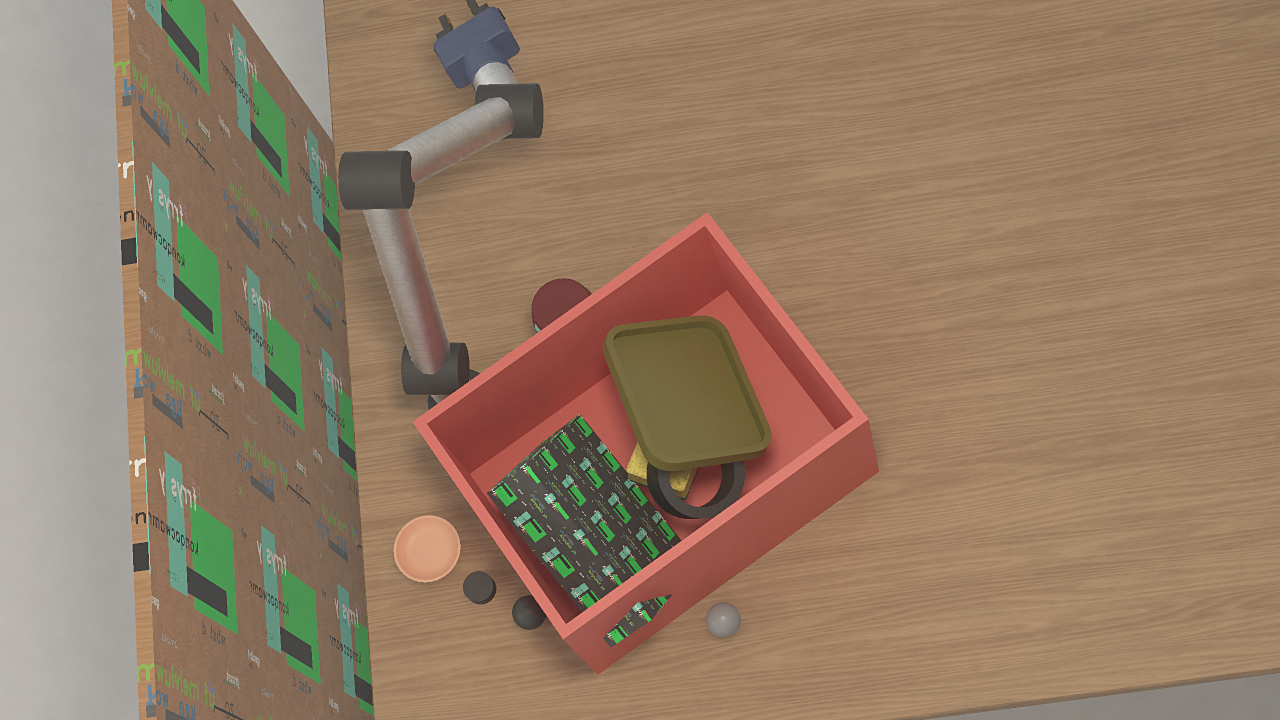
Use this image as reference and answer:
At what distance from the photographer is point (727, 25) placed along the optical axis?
112.93 inches

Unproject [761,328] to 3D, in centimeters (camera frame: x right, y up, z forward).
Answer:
(14.2, 3.7, 269.7)

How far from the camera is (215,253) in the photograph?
3066 millimetres

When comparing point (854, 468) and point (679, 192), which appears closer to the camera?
point (854, 468)

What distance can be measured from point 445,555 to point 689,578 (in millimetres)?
328

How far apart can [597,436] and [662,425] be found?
122 mm

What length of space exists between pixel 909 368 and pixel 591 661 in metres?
0.508

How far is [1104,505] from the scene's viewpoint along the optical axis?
2.617 m

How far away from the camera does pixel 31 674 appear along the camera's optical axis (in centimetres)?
365.5

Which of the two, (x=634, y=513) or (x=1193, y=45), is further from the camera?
(x=1193, y=45)

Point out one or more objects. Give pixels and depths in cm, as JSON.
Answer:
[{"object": "ball", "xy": [723, 619], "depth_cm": 260.3}, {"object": "cap", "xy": [479, 587], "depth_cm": 267.9}]

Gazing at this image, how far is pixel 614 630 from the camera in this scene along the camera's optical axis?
252.1 centimetres

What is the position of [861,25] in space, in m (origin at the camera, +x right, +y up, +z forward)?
(0.273, 0.412, 2.841)

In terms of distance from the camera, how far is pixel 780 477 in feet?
8.058

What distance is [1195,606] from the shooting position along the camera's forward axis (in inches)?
101.09

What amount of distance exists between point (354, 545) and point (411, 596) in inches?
34.99

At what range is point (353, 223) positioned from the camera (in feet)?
9.395
